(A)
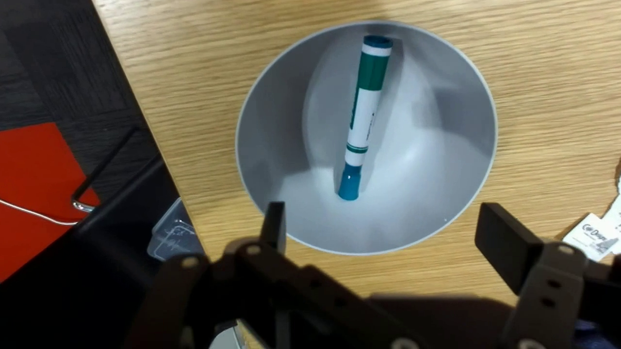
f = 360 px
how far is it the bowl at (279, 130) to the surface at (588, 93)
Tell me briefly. roughly 9.6 inches
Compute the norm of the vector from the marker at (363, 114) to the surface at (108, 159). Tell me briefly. It comes to 32.8 inches.
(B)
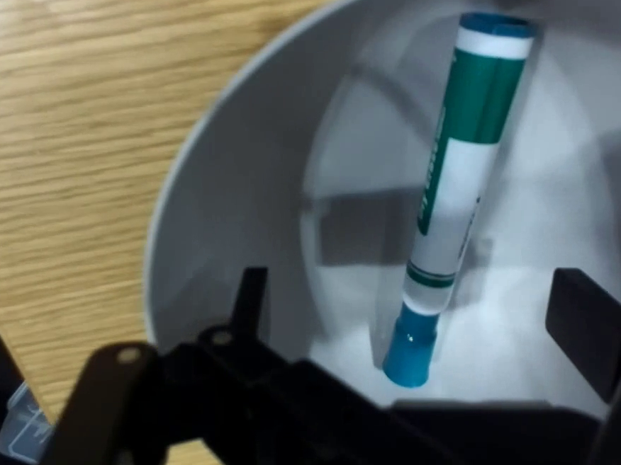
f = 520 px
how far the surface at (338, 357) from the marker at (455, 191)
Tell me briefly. Best guess: 3.5 inches.
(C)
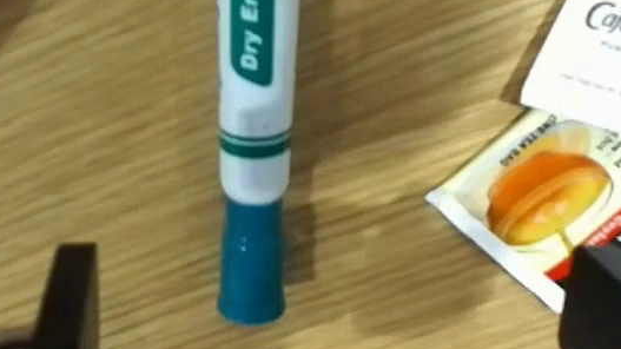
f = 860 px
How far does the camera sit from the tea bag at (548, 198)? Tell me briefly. 9.4 inches from the camera.
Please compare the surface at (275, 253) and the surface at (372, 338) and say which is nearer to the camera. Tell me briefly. The surface at (275, 253) is in front.
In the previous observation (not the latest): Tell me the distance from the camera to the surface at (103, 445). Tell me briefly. It's about 3.3 inches away.
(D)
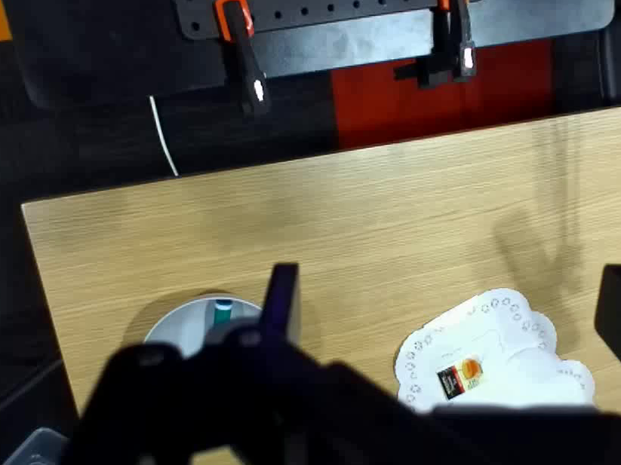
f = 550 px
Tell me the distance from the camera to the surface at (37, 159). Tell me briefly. It's roughly 50.0 inches from the lens.
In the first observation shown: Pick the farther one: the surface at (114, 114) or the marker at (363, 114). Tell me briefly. That's the surface at (114, 114).
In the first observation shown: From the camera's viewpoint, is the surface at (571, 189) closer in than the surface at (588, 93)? No.
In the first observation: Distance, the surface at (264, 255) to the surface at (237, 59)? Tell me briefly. I get 7.7 inches.
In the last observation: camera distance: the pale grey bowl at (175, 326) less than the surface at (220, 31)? No.
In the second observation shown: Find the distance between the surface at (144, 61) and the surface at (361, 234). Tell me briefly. ~3.8 inches
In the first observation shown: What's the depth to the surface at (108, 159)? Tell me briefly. Depth: 34.9 inches.
